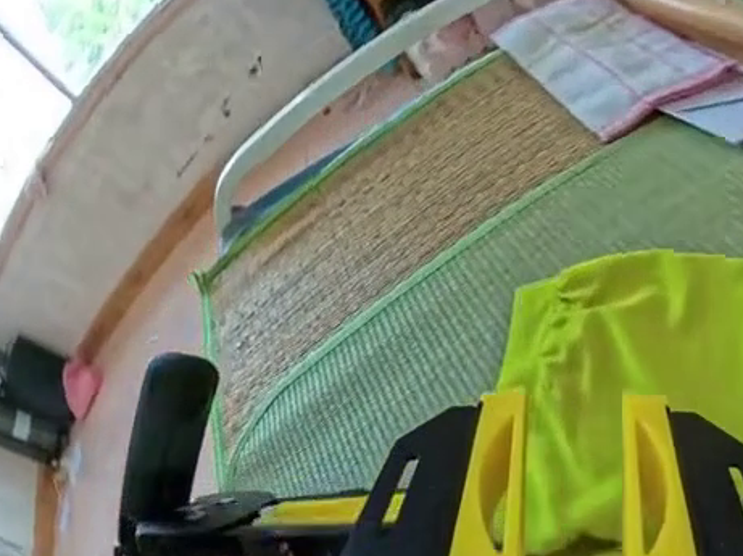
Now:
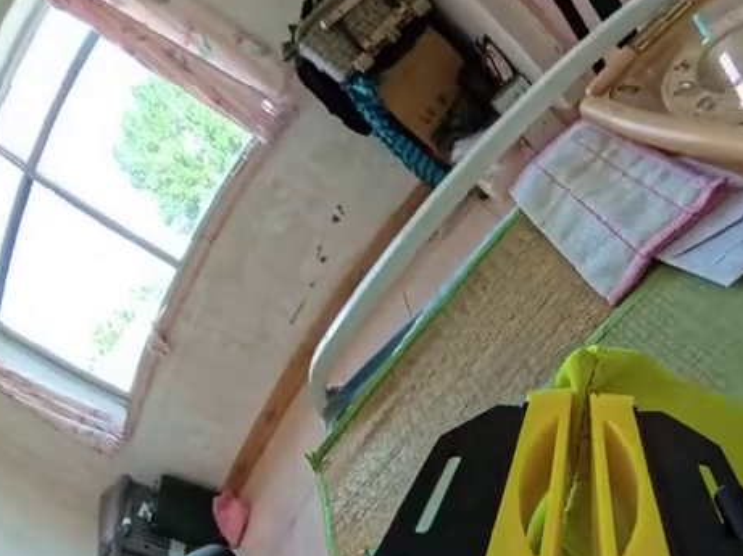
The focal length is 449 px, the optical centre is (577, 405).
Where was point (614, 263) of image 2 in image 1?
[613, 104]
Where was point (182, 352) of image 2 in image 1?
[60, 195]
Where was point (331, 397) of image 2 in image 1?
[235, 214]
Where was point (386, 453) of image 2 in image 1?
[296, 270]
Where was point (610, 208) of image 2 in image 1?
[613, 60]
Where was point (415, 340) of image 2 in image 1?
[352, 157]
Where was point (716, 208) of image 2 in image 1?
[724, 83]
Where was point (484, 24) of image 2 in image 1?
out of view
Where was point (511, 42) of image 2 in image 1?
out of view
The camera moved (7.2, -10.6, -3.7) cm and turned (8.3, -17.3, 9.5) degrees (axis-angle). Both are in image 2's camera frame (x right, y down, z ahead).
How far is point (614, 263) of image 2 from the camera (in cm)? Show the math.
In image 1: (613, 104)
Lens distortion: too large to triangulate
Depth ≈ 44.0 cm
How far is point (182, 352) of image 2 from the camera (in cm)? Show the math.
In image 1: (60, 195)
Lens distortion: too large to triangulate
Depth ≈ 238.2 cm
